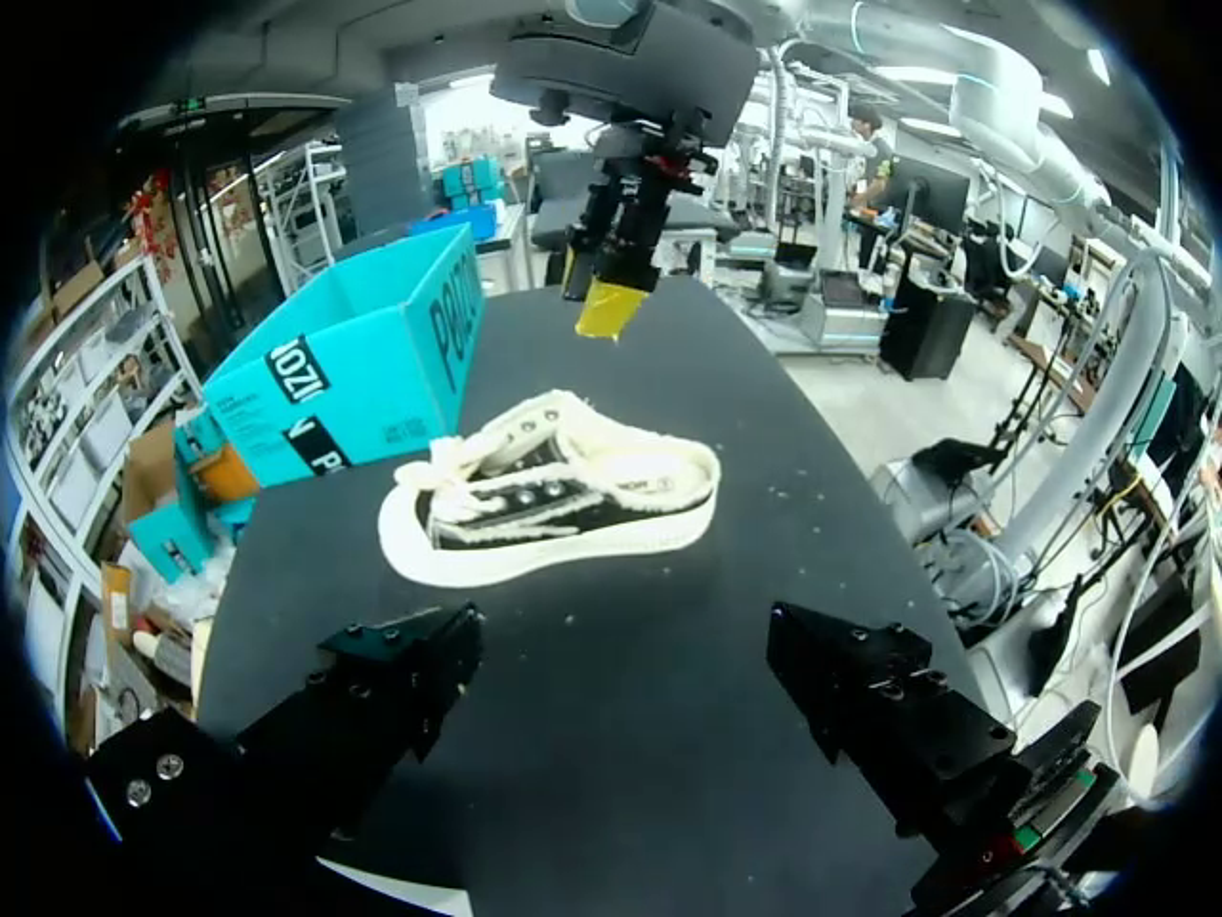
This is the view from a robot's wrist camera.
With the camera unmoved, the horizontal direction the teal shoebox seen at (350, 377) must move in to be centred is right.
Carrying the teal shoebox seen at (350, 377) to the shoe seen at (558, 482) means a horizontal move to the right in the frame.
